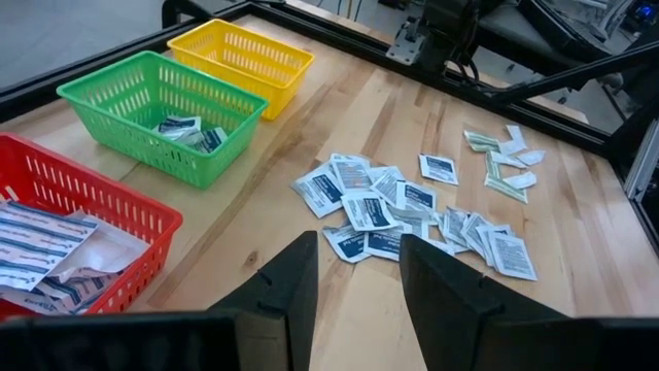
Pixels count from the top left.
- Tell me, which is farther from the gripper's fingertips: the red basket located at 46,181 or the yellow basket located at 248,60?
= yellow basket
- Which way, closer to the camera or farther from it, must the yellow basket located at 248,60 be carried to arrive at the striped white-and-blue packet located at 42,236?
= closer
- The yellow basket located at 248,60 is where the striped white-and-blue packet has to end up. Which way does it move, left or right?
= right
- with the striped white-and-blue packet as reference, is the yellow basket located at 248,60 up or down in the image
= up
